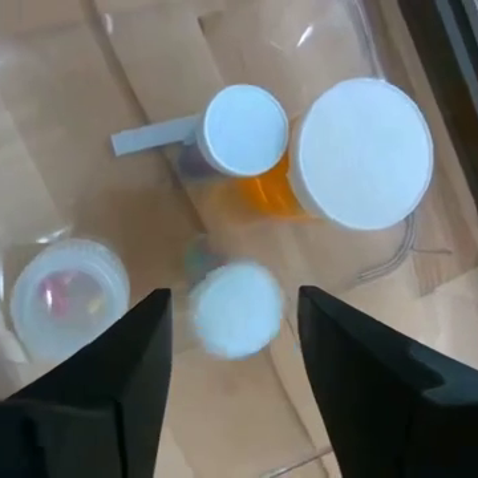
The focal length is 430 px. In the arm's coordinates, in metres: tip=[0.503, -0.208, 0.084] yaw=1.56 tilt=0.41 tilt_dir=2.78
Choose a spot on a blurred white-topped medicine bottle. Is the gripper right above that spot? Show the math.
Blurred white-topped medicine bottle: at (237, 310)
Going straight down, the gripper lands at: (237, 305)
Error right in the picture ≈ 0.000 m
Error up in the picture ≈ -0.002 m
Picture right, in the arm's axes = (cos(yaw), sin(yaw)) = (cos(1.56), sin(1.56)) = (0.011, 1.000)
Picture up, in the arm's axes = (-sin(yaw), cos(yaw)) = (-1.000, 0.011)
Move = error right × picture right + error up × picture up = 0.000 × (0.011, 1.000) + (-0.002) × (-1.000, 0.011) = (0.002, 0.000) m
Target = tip + move = (0.503, -0.208) + (0.002, 0.000) = (0.505, -0.208) m
Length of the move = √(0.002² + 0.000²) = 0.002 m
Lined up (within 0.02 m)? 0.002 < 0.02, so yes
